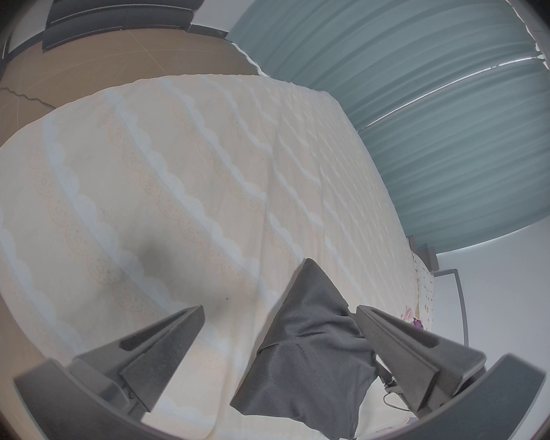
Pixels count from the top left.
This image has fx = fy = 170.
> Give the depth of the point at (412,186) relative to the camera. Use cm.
129.0 cm
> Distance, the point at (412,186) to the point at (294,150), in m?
1.620 m
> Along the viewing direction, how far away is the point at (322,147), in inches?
16.7 in
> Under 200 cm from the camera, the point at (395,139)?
yes
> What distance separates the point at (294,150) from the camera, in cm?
30.7 cm
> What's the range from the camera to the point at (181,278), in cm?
12.1 cm
